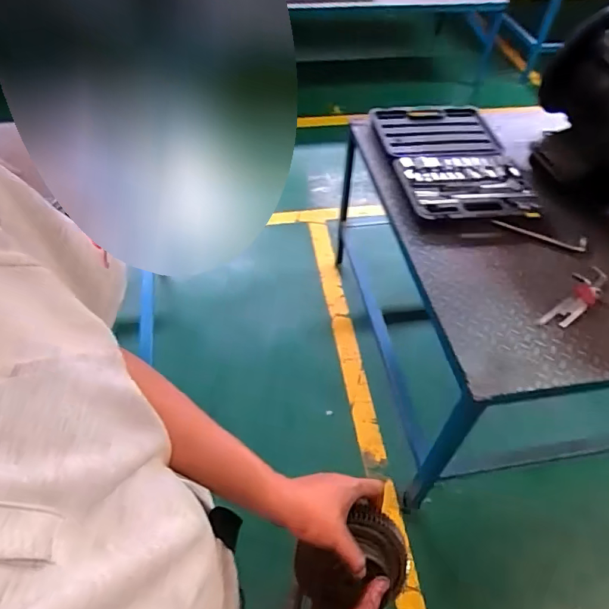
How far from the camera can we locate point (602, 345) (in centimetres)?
98.4

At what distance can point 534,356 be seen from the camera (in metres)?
0.97

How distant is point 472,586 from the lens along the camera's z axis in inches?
50.86

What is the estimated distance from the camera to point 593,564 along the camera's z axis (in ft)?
4.18

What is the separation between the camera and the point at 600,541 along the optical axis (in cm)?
129.6

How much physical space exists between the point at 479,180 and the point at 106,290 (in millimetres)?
1156

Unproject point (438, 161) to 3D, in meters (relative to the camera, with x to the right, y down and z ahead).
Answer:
(0.377, -0.402, 1.324)

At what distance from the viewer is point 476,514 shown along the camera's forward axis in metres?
1.38

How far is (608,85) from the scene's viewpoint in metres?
1.20

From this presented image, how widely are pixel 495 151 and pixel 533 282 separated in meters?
0.52

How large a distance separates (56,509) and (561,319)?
3.428ft

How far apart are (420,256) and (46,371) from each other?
1.00m

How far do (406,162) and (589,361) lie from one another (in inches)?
26.77

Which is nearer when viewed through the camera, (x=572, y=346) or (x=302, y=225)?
(x=572, y=346)

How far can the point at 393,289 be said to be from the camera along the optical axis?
6.468 ft

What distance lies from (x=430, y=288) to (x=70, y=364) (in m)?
0.92

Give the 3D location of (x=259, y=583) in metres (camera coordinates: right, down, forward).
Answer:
(-0.065, 0.401, 0.678)

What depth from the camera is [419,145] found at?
1457mm

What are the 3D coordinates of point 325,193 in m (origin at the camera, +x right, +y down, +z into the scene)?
(0.104, -0.562, 2.382)

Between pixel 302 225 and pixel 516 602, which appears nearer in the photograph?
pixel 516 602

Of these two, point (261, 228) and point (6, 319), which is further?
point (261, 228)

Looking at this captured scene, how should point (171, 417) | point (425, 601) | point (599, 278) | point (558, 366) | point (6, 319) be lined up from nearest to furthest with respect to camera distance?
point (6, 319) → point (171, 417) → point (558, 366) → point (599, 278) → point (425, 601)

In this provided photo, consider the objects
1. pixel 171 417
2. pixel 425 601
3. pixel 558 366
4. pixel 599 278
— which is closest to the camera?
pixel 171 417
